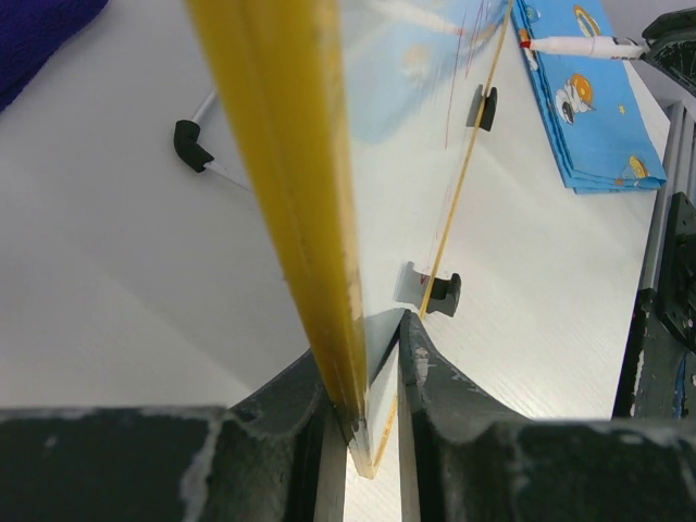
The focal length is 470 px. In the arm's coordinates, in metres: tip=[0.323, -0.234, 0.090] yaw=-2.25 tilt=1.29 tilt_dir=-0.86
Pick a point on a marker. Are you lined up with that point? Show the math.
Marker: at (608, 48)
Spot straight below the gripper: (269, 359)
Error right in the picture ≈ 0.112 m
Error up in the picture ≈ 0.138 m
Picture right, in the arm's axes = (cos(yaw), sin(yaw)) = (cos(-2.25), sin(-2.25)) = (-0.628, -0.778)
Picture up, in the arm's axes = (-sin(yaw), cos(yaw)) = (0.778, -0.628)
Move = error right × picture right + error up × picture up = 0.112 × (-0.628, -0.778) + 0.138 × (0.778, -0.628) = (0.037, -0.174) m
Goal = tip + move = (0.323, -0.234) + (0.037, -0.174) = (0.360, -0.408) m
Length of the move = √(0.037² + (-0.174)²) = 0.178 m
Lined up (within 0.02 m)? 0.178 ≥ 0.02, so no
